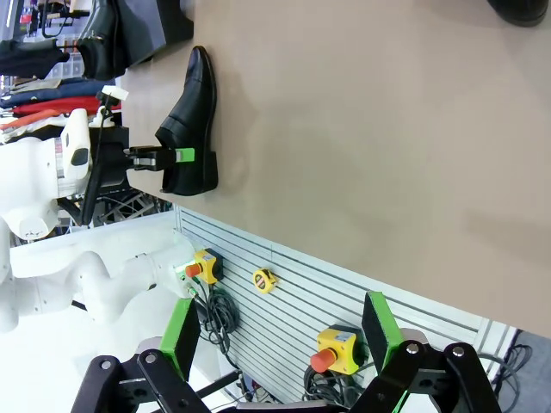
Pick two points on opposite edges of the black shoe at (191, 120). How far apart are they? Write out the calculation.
Physical size ≈ 8.6 cm
Edge pixels: (163, 121), (212, 120)
Apparent size = √((212 - 163)² + (121 - 120)²) = 49 px
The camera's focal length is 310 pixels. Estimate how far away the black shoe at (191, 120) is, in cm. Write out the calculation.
Distance = focal length · physical size / apparent size = 310 · 8.6 / 49 = 54.4 cm
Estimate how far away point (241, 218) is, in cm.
54.7
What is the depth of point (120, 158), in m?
0.41
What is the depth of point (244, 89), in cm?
46.9
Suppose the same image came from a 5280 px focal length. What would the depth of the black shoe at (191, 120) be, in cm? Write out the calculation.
Distance = focal length · physical size / apparent size = 5280 · 8.6 / 49 = 926.7 cm
